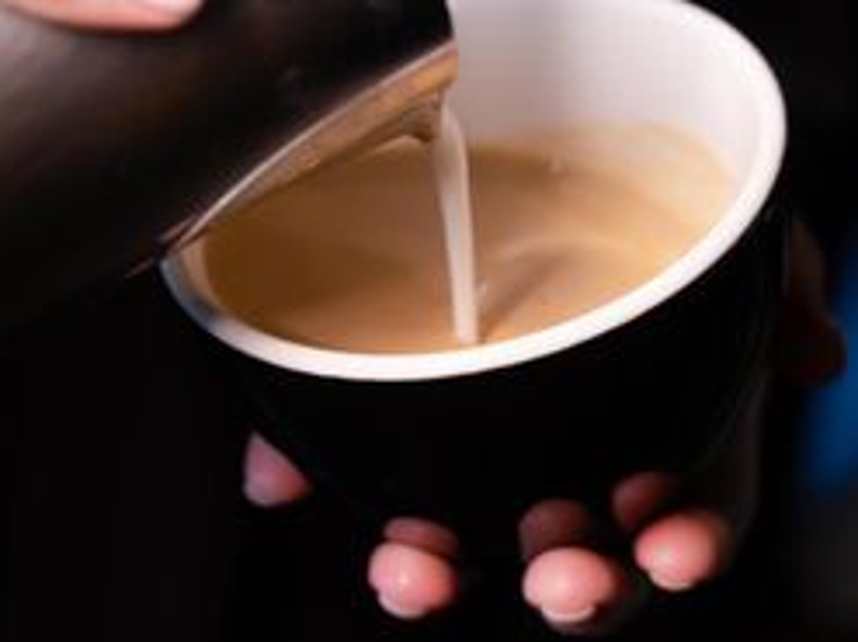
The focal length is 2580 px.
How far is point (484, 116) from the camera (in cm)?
48.2
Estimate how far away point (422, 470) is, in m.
0.395
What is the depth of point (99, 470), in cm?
50.2
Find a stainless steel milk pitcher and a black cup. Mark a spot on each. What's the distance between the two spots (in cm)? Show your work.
Stainless steel milk pitcher: pixel (85, 119), depth ≈ 34.1 cm
Black cup: pixel (585, 362), depth ≈ 38.1 cm
Offset across the image ≈ 7.8 cm
Depth offset = 38.1 − 34.1 = 4.0 cm
Distance = √(offset across the image² + depth offset²) = √(7.8² + 4.0²) = 8.8 cm
